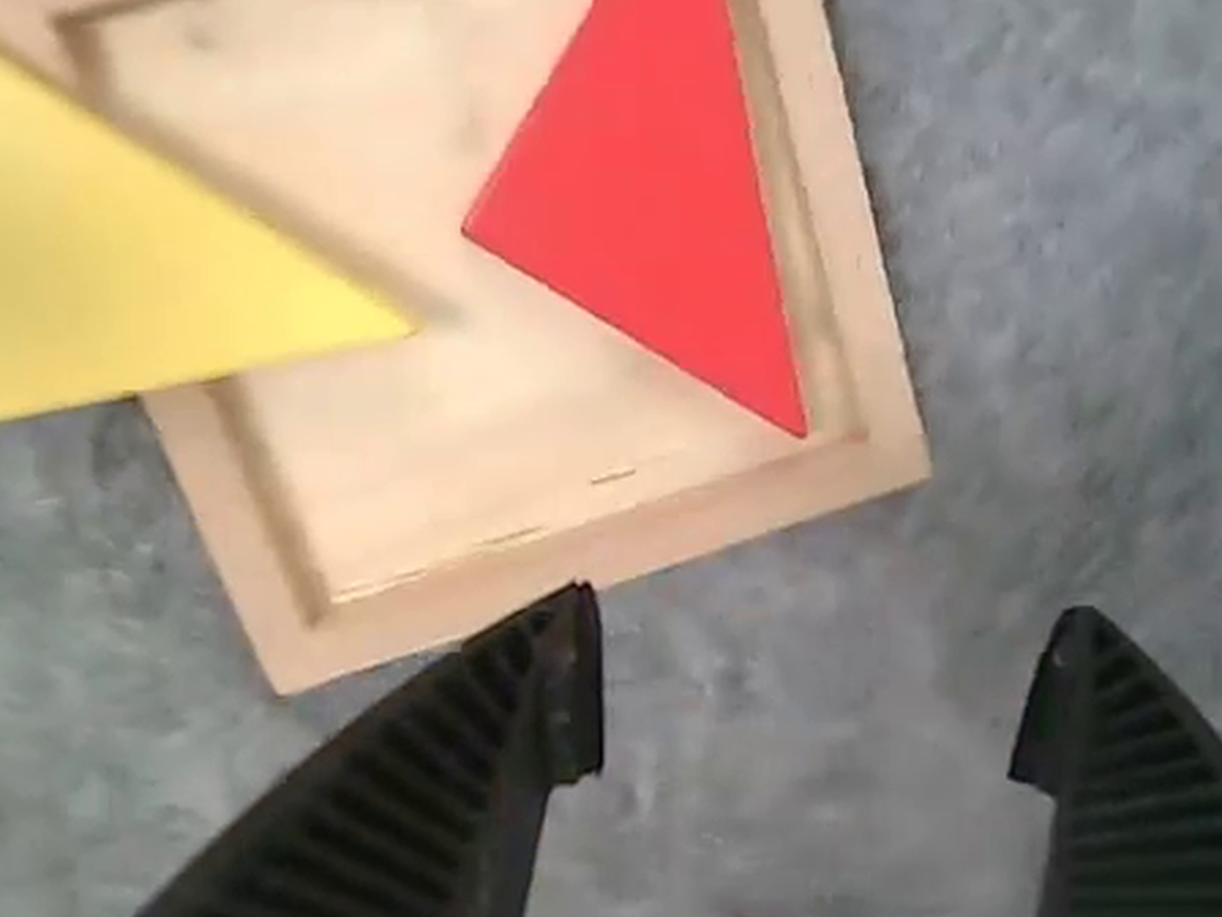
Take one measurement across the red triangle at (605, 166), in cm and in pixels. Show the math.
Physical size ≈ 4.6 cm
Opposite edges: (482, 189), (750, 140)
Apparent size = √((750 - 482)² + (189 - 140)²) = 272 px
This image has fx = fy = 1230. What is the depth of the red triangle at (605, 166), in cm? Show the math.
Depth = focal length × physical size / apparent size = 1230 × 4.6 / 272 = 20.8 cm
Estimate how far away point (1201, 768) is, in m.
0.100
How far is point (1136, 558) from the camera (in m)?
0.245
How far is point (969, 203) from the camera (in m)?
0.223
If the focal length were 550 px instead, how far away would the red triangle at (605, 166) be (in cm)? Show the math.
Depth = focal length × physical size / apparent size = 550 × 4.6 / 272 = 9.3 cm
